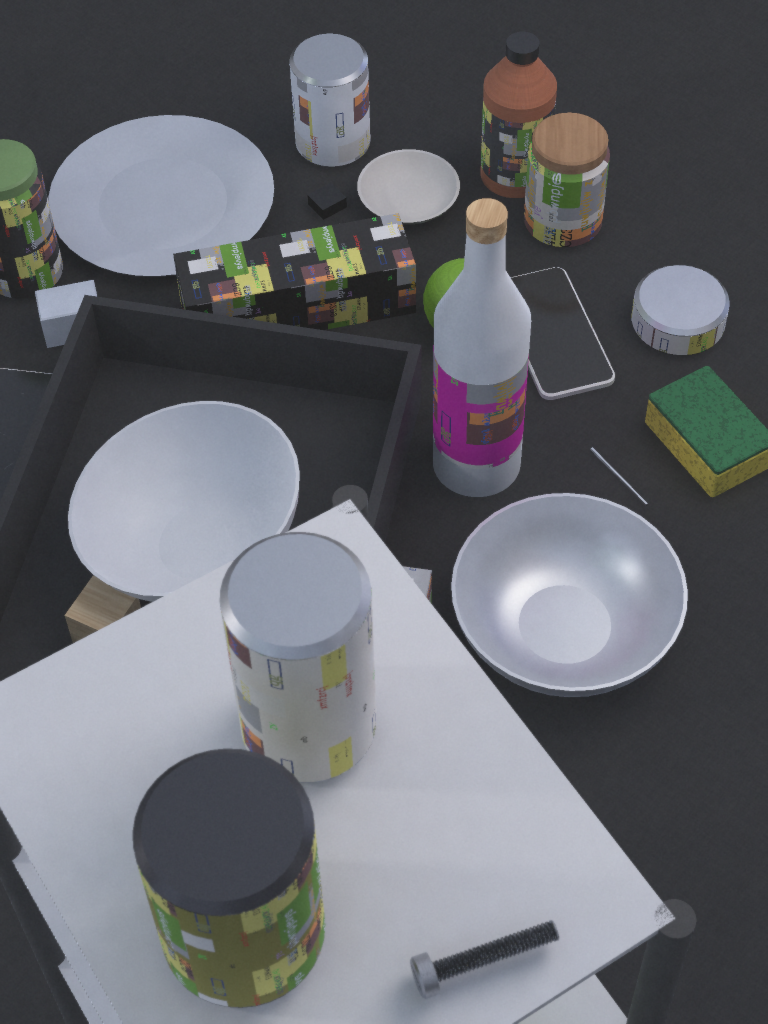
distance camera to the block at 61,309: 1.6 m
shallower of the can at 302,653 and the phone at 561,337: The can
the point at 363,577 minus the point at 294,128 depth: -1.0 m
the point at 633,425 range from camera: 1.6 m
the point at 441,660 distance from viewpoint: 0.9 m
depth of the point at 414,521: 1.5 m
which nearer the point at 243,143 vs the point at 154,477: The point at 154,477
